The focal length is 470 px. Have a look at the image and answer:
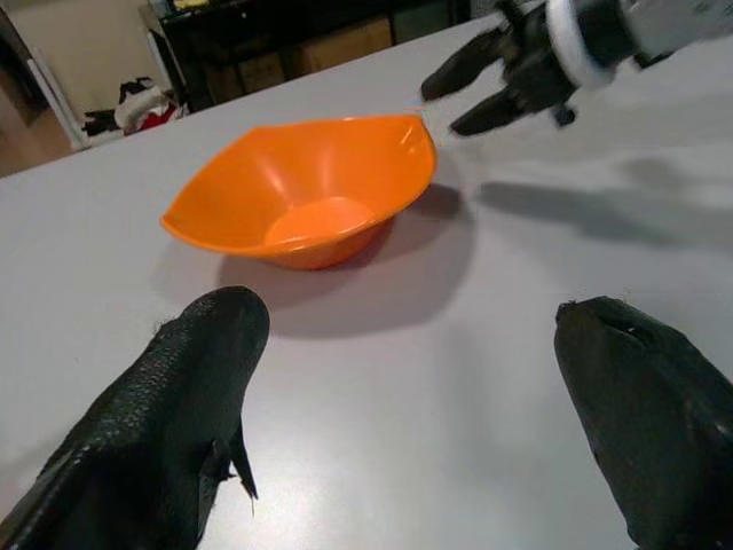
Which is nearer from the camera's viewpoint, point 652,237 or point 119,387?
point 119,387

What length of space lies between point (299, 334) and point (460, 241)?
0.128m

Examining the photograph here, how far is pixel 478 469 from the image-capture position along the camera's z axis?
0.648ft

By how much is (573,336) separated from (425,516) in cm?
13.0

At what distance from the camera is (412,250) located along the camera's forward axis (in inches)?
12.91

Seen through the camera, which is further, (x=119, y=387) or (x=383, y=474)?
(x=383, y=474)

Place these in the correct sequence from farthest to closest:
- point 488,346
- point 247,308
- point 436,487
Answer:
point 488,346, point 436,487, point 247,308

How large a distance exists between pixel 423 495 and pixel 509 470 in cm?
3.7

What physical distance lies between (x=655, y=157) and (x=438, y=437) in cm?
28.6

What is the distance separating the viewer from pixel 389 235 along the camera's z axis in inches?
13.68

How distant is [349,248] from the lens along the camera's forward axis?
310 mm

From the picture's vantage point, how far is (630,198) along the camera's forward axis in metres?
0.321

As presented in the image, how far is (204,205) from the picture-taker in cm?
34.7

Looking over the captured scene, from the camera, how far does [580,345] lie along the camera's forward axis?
8.9 centimetres

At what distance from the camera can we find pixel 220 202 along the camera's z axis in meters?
0.359

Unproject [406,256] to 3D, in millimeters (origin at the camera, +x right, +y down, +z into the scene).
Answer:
(26, -13, 324)

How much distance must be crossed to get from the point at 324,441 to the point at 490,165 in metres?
0.270

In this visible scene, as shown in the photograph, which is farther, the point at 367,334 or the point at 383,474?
the point at 367,334

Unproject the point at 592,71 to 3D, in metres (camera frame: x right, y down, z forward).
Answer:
(0.124, -0.112, 0.256)

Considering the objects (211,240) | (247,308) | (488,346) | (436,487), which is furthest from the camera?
(211,240)

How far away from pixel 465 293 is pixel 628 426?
0.210 meters

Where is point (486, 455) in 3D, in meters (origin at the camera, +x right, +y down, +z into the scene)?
(0.051, 0.078, 0.202)

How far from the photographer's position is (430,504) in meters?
0.191
